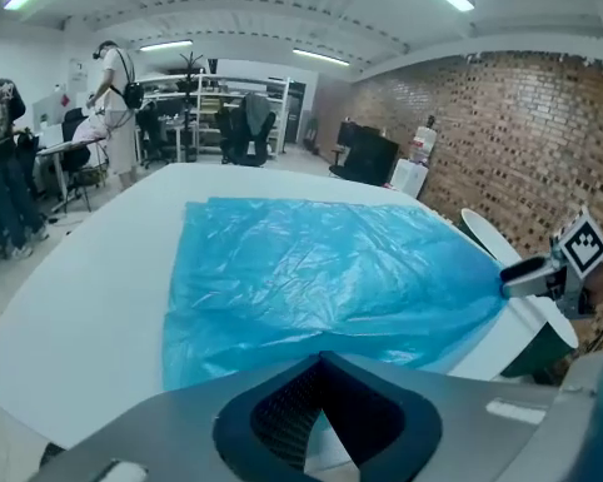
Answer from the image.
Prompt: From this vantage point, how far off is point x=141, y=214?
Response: Estimated at 0.235 metres.

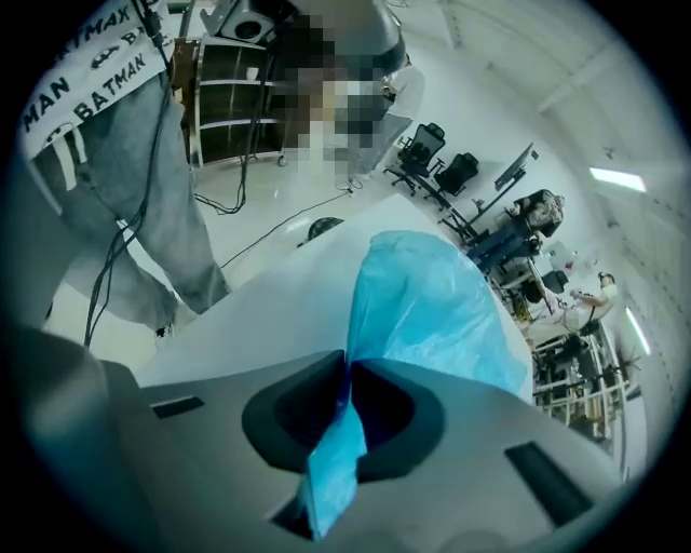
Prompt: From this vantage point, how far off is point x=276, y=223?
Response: Estimated at 1.350 metres.

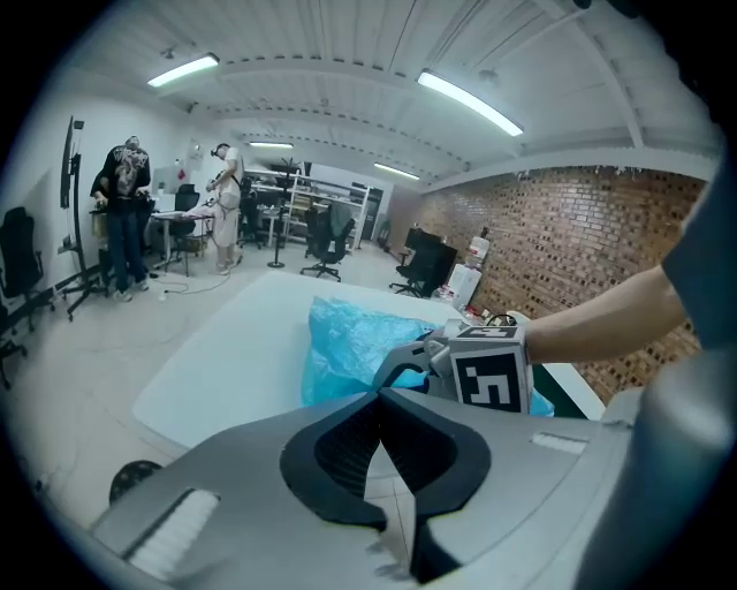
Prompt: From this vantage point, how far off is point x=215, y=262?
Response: Estimated at 2.118 metres.

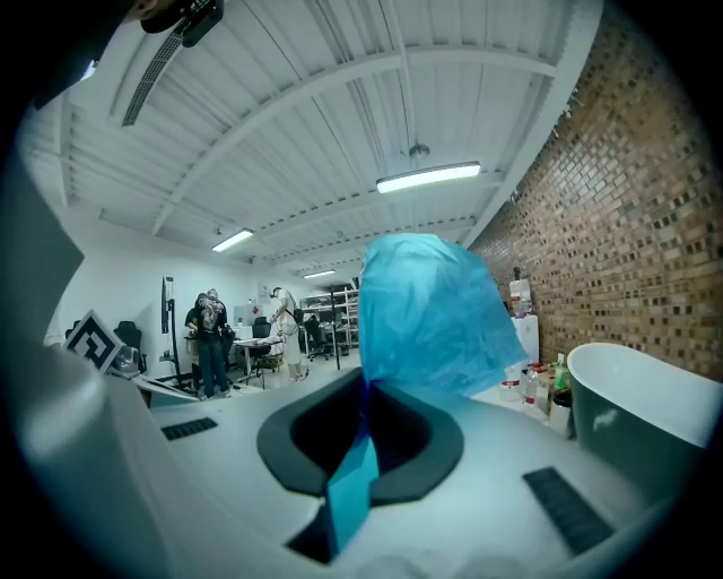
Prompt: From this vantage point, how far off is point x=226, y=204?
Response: Estimated at 1.975 metres.

